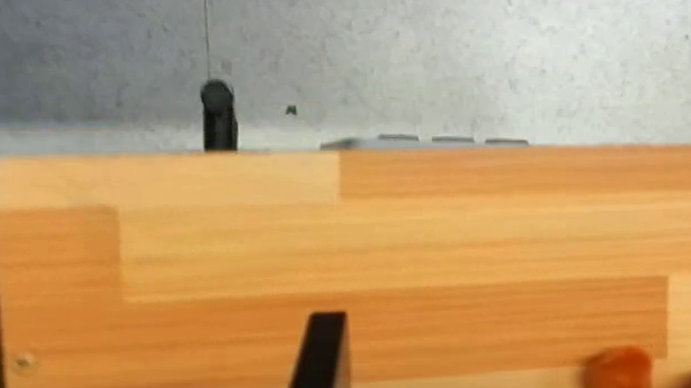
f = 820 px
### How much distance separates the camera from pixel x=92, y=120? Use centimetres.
Depth: 85.8 cm.

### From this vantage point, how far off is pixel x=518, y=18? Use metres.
It's roughly 0.899 m from the lens.

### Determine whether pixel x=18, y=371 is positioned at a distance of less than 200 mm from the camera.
no

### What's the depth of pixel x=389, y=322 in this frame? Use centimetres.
That's 27.1 cm.

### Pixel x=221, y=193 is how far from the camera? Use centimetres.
26.6 cm or so.

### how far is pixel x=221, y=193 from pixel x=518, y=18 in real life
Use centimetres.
About 70.1 cm, straight-line.

